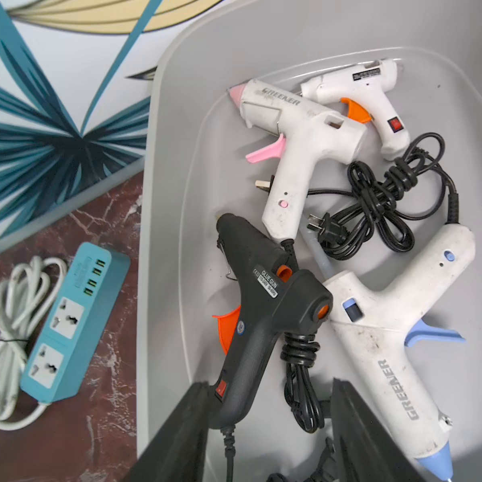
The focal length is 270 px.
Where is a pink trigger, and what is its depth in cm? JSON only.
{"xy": [274, 149], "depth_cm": 28.3}
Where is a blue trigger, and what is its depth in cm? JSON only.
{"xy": [421, 332], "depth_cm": 23.0}
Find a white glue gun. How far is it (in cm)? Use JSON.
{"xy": [357, 84], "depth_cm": 29.1}
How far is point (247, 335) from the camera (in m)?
0.220
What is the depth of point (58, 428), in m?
0.301
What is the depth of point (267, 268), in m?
0.230
